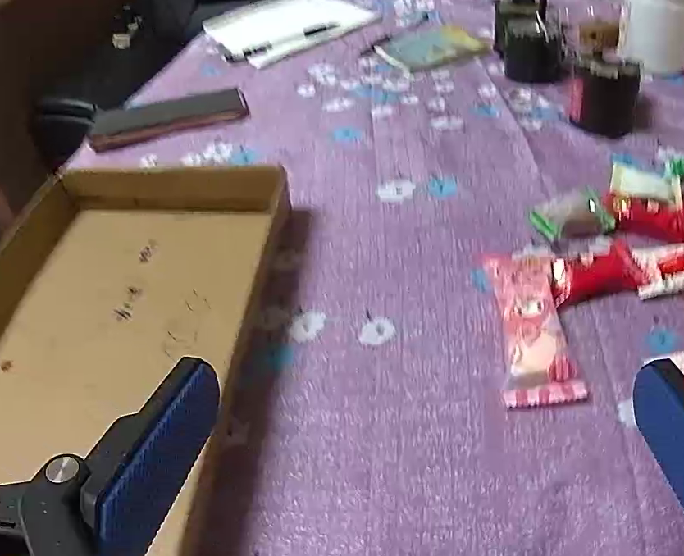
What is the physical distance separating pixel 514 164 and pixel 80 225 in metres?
0.346

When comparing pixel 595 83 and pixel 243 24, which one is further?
pixel 243 24

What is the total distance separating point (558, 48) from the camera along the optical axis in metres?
0.412

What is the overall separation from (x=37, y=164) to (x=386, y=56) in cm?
122.8

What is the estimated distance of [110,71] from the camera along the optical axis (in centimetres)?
126.9

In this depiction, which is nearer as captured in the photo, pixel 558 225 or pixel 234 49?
pixel 558 225

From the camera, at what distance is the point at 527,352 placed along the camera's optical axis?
0.756 feet

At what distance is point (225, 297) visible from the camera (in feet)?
0.986

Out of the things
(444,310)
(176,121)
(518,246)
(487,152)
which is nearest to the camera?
(444,310)

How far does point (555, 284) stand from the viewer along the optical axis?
260mm

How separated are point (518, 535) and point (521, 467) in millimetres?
33

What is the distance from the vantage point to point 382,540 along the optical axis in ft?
0.639

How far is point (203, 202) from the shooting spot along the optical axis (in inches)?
13.99

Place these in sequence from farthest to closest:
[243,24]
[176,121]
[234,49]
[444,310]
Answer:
[243,24], [234,49], [176,121], [444,310]

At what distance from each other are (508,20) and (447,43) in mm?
80

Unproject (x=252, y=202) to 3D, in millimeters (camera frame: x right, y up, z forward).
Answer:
(-64, 51, 348)

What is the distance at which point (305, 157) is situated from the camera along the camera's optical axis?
397mm

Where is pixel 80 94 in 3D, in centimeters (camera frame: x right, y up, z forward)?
(-73.9, 46.7, 118.8)

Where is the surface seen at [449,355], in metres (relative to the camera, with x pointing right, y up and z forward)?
(0.054, -0.041, 0.255)

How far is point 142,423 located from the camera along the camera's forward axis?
89 millimetres

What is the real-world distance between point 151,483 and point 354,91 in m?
0.445

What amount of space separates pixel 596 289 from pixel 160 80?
533 mm

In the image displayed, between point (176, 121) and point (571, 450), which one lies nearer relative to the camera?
point (571, 450)
